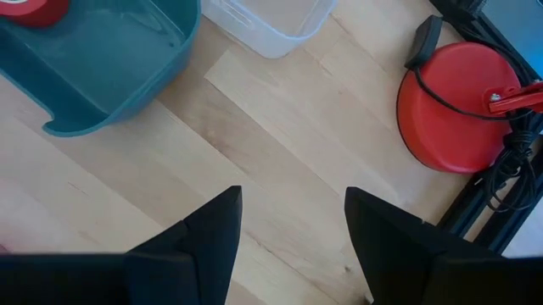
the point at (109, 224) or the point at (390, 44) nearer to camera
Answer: The point at (109, 224) is the nearer one.
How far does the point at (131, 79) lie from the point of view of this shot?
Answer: 26.3cm.
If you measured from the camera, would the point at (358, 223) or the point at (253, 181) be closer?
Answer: Going with the point at (358, 223).
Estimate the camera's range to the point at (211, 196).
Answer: Somewhere near 28.1cm.
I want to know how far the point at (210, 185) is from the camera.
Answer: That's 28.0cm.
